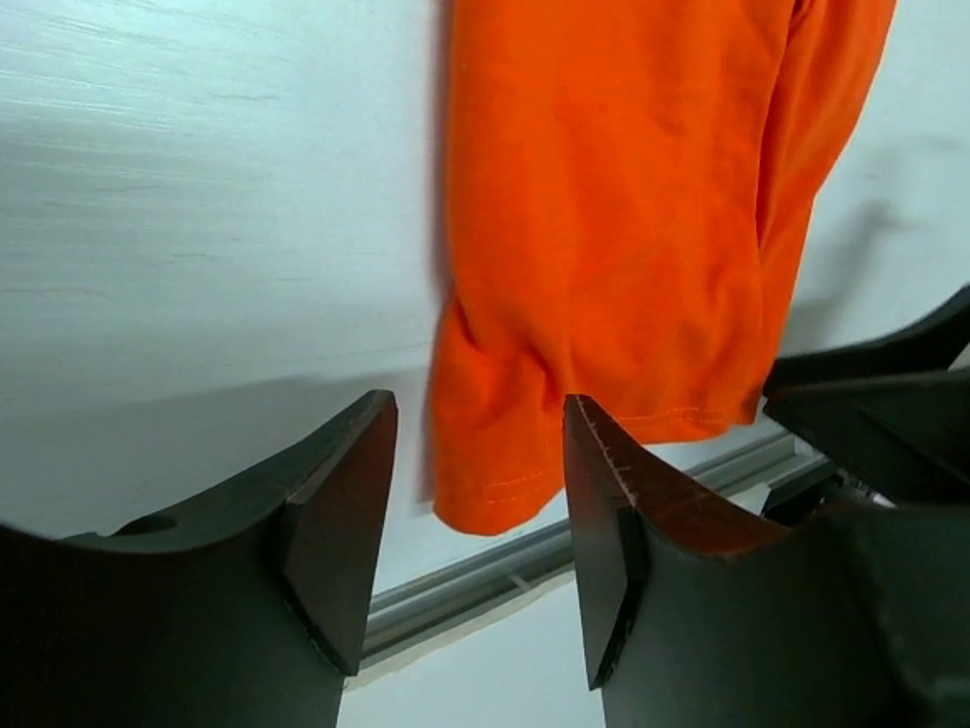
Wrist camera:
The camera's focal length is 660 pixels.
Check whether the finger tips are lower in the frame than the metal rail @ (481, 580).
no
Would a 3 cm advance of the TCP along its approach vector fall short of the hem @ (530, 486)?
no
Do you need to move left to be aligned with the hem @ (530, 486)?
no
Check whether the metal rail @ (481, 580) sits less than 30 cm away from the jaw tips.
yes
